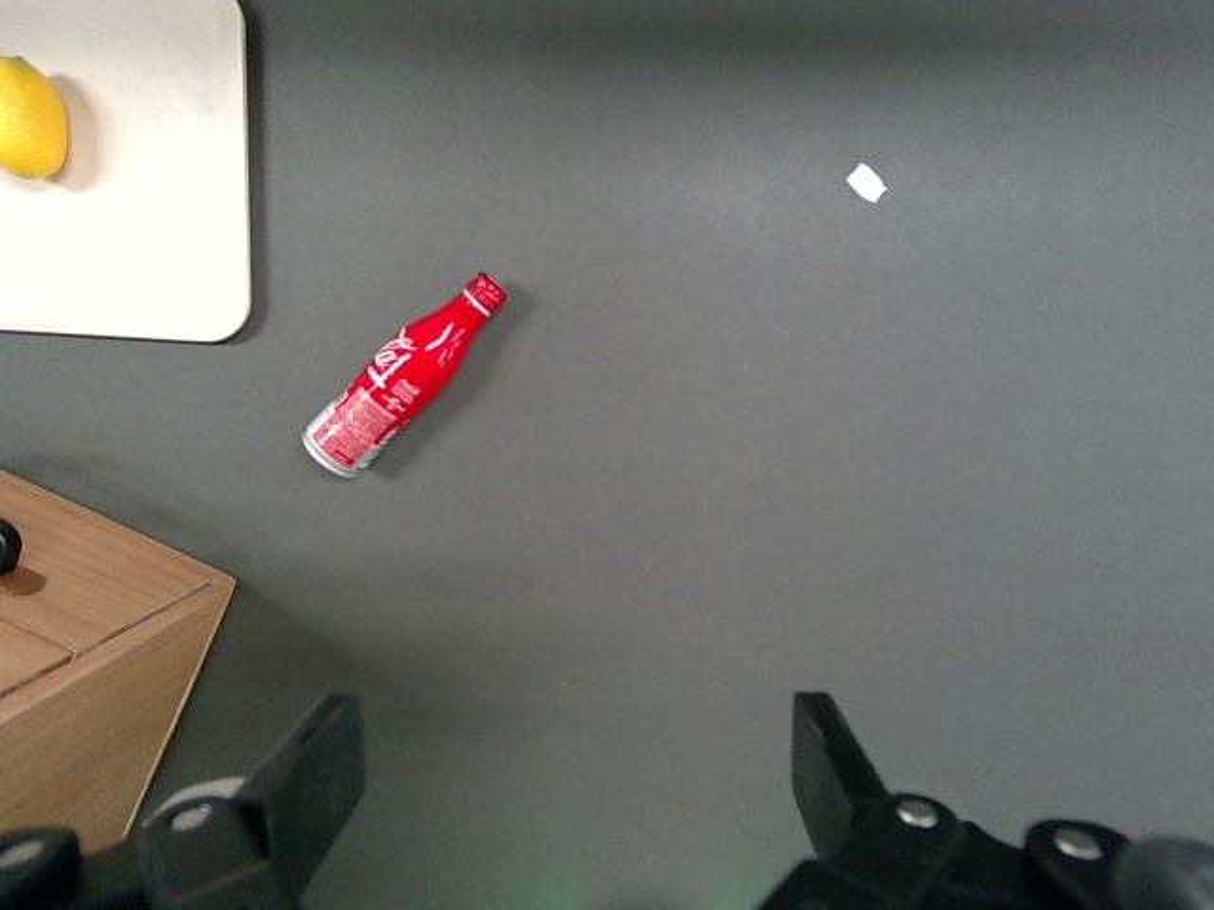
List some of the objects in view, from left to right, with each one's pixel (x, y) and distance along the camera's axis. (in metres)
- wooden drawer box: [107, 630], 0.470 m
- white tray: [143, 232], 0.565 m
- red coca-cola bottle: [423, 357], 0.537 m
- small white paper piece: [865, 182], 0.563 m

